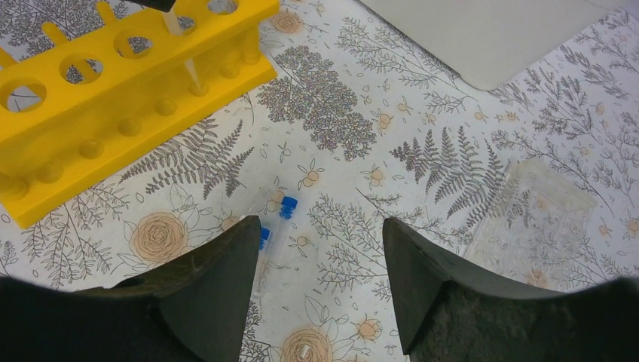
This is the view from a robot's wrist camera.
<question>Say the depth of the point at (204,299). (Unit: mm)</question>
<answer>81 mm</answer>
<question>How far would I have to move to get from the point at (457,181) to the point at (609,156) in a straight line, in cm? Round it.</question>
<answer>21 cm</answer>
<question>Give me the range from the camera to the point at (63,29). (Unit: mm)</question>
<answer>282 mm</answer>
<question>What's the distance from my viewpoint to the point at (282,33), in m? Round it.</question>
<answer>0.33 m</answer>
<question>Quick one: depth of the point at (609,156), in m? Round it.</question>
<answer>0.37 m</answer>
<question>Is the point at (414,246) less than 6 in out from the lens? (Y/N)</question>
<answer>Y</answer>
